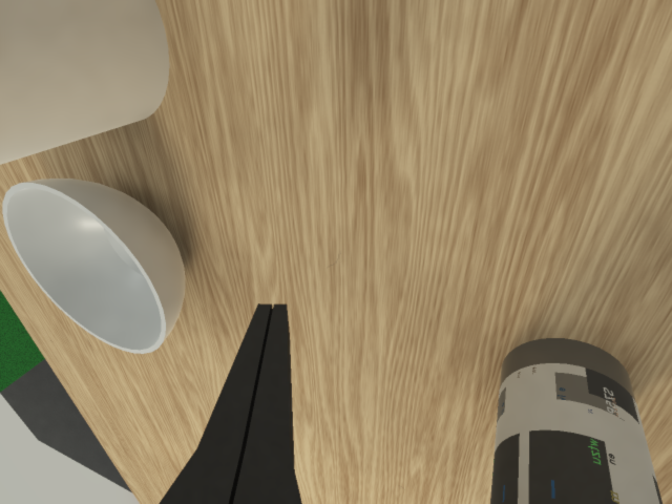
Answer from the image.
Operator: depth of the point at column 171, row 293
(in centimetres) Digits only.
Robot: 20.1
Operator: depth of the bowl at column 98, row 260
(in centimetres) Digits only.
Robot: 25.7
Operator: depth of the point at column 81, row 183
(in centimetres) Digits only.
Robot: 19.1
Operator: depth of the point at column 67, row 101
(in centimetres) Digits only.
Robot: 13.6
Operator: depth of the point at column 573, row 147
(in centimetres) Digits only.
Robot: 12.5
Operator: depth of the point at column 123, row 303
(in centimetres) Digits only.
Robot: 25.8
